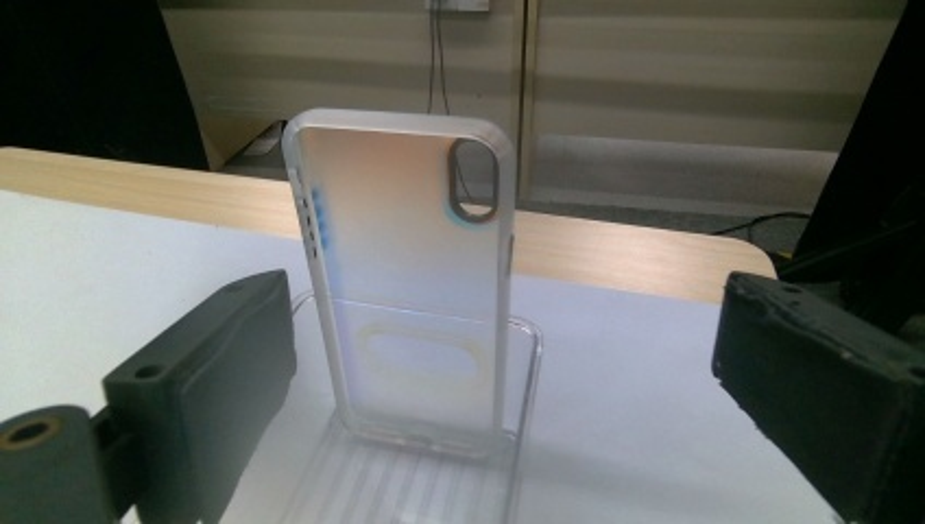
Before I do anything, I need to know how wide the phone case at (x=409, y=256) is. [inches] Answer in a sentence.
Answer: The phone case at (x=409, y=256) has a width of 2.9 inches.
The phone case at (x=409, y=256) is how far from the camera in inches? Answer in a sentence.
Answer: As far as I can tell, the phone case at (x=409, y=256) is 6.6 inches from the camera.
